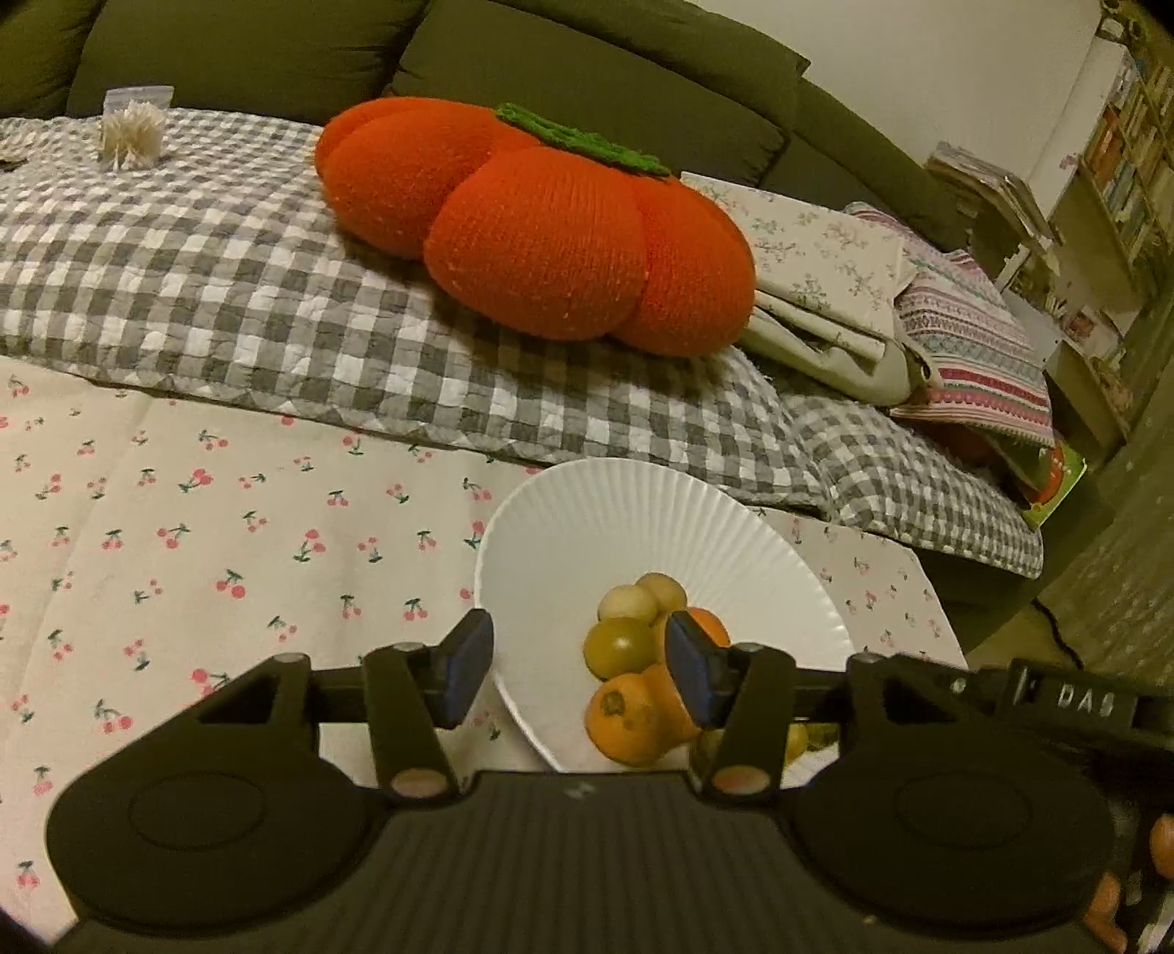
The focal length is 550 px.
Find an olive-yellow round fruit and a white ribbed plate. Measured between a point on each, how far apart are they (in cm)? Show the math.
Olive-yellow round fruit: pixel (617, 647), depth ≈ 22.3 cm
White ribbed plate: pixel (588, 525), depth ≈ 27.7 cm
Gap in the image plane ≈ 5.0 cm
Depth gap = 27.7 − 22.3 = 5.4 cm
Total distance = √(gap in the image plane² + depth gap²) = √(5.0² + 5.4²) = 7.4 cm
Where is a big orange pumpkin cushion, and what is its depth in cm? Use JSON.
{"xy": [556, 243], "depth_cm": 27.2}
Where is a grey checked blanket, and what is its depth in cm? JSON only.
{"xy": [205, 273], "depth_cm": 24.2}
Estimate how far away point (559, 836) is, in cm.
5.1
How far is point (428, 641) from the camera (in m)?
0.223
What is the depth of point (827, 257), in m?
0.541
